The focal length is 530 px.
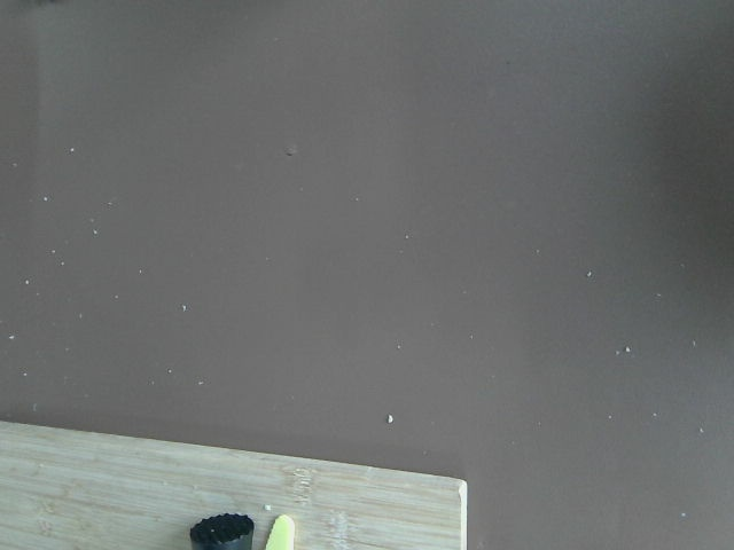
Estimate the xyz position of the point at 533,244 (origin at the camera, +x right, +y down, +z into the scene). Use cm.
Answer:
(8.3, -1.4, 26.7)

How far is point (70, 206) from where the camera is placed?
0.356 m

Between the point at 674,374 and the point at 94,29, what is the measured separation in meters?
0.402

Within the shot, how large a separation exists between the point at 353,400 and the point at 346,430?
0.056 feet

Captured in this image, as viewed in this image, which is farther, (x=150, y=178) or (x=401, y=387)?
(x=150, y=178)

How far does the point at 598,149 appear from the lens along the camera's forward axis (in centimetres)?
25.9

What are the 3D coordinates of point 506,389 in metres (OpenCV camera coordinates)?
(0.070, 0.059, 0.270)

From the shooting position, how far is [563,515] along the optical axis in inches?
10.24

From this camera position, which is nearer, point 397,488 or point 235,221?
point 397,488

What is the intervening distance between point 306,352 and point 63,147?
22.2 cm

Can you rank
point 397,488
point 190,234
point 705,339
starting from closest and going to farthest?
point 705,339, point 397,488, point 190,234

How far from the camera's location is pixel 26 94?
0.369m

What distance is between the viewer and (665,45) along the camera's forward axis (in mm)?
251

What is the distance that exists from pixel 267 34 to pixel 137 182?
0.408ft

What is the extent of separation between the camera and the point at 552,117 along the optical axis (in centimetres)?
26.6

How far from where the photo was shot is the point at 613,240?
0.841ft

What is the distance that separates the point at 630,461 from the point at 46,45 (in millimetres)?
441

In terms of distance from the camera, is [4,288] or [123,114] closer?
[123,114]

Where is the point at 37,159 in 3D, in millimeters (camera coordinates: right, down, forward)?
(-229, -78, 365)

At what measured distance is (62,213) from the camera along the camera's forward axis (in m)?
0.358

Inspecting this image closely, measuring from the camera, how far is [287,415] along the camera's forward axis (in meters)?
0.305

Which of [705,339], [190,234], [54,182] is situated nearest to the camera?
[705,339]
